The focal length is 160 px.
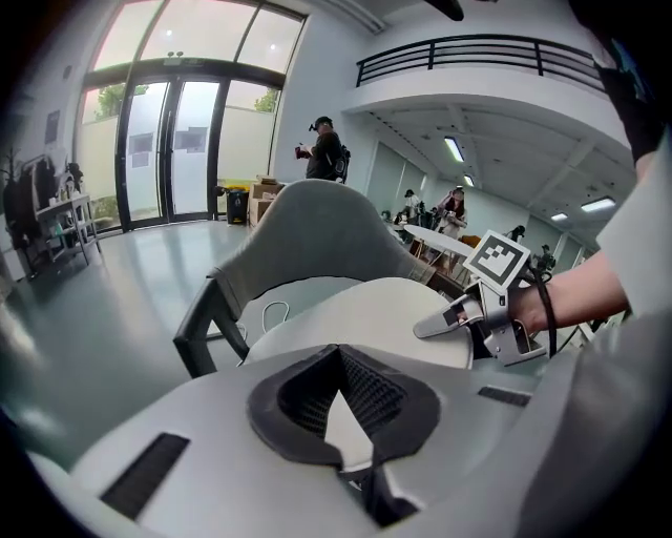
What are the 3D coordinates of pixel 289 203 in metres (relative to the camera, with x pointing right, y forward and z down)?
(-0.110, 0.356, -0.157)

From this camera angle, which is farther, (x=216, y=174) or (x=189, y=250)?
(x=216, y=174)

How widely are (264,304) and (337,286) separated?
2.155 ft

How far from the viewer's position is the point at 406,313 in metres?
0.246

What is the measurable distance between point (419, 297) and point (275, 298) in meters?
0.996

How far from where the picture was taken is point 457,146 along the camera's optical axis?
86.81 inches

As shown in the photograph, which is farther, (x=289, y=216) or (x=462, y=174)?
(x=462, y=174)

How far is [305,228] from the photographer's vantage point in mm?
389

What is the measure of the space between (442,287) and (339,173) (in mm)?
1826

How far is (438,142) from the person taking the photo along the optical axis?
2793mm

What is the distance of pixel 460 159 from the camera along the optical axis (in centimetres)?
260.2

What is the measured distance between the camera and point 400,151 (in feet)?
11.883

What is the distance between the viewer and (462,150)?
8.814ft

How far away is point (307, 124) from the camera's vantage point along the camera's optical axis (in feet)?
7.038

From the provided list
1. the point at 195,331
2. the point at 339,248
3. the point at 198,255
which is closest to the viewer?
the point at 195,331

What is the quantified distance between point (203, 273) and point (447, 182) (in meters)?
7.023

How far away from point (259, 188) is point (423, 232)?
224.3 centimetres

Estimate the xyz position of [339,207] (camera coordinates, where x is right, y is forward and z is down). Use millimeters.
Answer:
(12, 417, -168)

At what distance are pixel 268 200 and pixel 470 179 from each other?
585.0 centimetres

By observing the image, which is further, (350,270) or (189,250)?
(189,250)

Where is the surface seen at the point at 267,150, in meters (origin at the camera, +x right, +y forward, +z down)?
(-1.174, 2.240, -2.036)

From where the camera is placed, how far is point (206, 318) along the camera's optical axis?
0.150 meters

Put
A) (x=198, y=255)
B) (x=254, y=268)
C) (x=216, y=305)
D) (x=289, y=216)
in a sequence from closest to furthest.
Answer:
(x=216, y=305) < (x=254, y=268) < (x=289, y=216) < (x=198, y=255)
